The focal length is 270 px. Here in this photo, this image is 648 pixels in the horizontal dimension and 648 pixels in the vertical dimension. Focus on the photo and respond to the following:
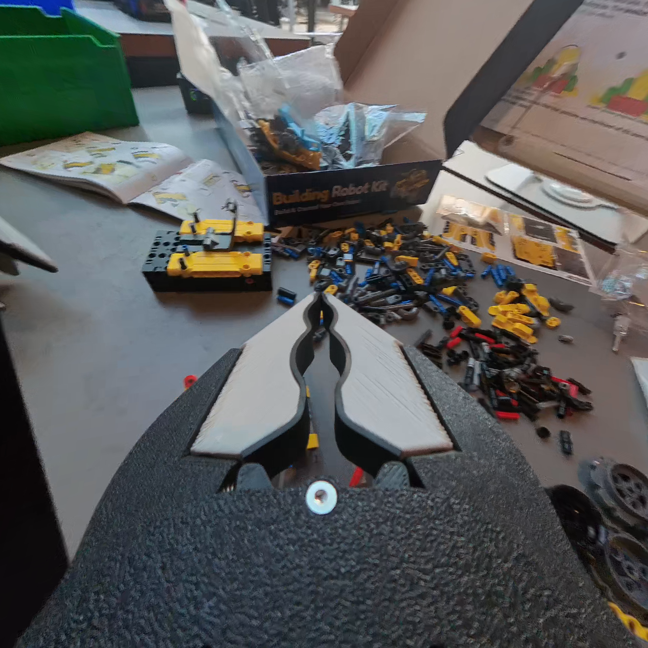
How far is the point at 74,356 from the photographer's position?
0.20m

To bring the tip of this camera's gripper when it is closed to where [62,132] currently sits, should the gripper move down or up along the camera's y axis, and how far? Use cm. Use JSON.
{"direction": "up", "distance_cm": 26.1}

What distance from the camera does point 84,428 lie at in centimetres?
17.0

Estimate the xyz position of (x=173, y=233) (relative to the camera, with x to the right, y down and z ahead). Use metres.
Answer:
(-0.142, -0.085, 0.257)

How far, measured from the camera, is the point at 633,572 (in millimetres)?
144

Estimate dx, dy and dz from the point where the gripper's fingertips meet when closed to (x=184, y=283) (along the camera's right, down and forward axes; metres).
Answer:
(-0.120, -0.021, 0.083)

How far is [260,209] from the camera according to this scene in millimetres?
324

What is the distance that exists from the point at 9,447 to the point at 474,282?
0.45m

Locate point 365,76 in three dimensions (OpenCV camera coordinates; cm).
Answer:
(7.1, -42.6, 46.7)

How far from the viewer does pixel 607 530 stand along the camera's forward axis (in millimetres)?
151

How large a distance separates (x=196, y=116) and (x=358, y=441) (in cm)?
62.9

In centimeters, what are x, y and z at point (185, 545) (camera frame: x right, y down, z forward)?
(-2.3, 3.7, 4.5)

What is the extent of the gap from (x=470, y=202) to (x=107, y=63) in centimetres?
54.4

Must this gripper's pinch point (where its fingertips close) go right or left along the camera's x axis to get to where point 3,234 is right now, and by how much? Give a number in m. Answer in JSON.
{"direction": "left", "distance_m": 0.220}

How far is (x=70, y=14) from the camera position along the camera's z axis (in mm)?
431

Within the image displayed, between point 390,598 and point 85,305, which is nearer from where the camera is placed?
point 390,598

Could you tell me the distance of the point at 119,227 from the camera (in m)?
0.29

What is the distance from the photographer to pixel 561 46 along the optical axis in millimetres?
327

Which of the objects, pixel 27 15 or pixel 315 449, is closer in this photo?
pixel 315 449

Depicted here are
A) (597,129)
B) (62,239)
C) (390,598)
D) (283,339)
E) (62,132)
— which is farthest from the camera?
(62,132)

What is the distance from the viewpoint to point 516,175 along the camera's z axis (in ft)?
1.55

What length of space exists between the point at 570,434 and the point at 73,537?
1.035 feet

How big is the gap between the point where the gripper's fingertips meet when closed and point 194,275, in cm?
12.7

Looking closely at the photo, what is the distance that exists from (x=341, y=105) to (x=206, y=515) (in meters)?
0.55

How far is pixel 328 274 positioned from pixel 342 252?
0.122 ft

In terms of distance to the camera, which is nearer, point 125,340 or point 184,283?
point 125,340

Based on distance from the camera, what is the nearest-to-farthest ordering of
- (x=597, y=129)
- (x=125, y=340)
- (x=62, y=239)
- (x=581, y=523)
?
(x=581, y=523)
(x=125, y=340)
(x=62, y=239)
(x=597, y=129)
